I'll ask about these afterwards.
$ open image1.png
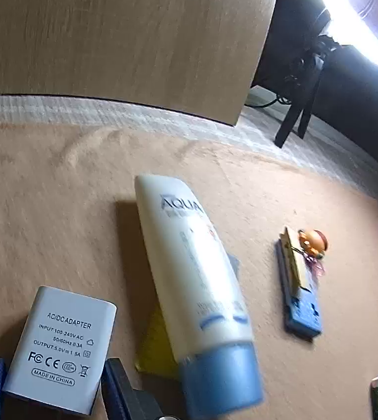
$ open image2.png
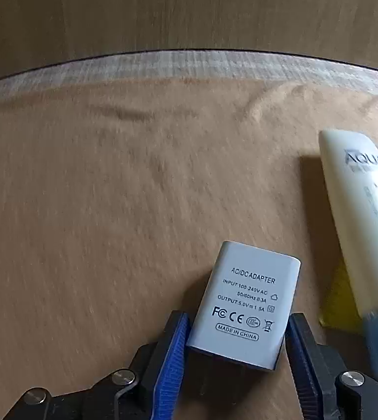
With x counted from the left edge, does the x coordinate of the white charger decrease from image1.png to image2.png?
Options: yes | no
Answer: no
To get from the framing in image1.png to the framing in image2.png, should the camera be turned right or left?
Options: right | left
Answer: left
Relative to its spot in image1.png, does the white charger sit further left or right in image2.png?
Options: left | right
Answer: right
